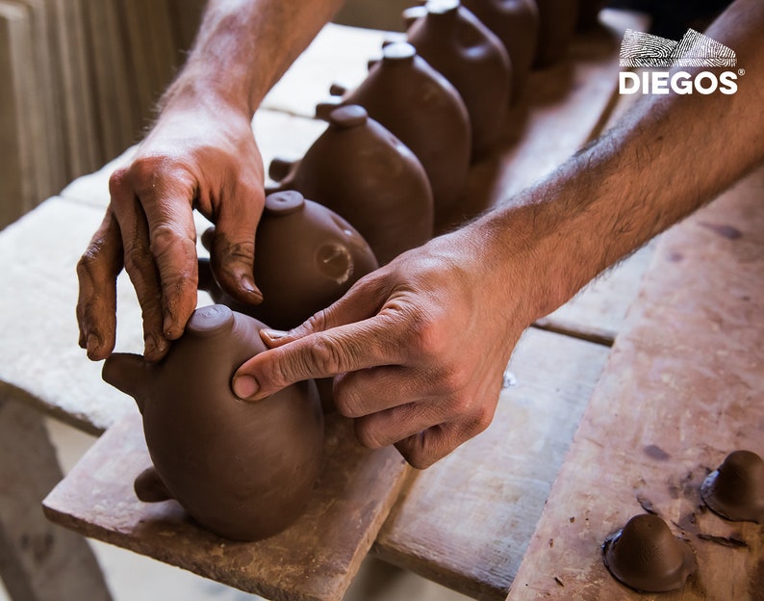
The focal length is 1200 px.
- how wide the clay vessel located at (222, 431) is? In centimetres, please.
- 10.5 cm.
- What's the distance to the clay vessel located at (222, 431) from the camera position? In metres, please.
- 0.610 m.
